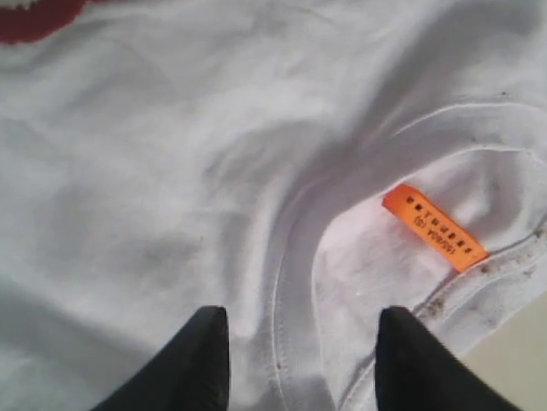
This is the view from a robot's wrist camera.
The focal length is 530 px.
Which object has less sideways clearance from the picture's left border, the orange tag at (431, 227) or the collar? The collar.
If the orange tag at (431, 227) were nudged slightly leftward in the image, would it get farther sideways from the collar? No.
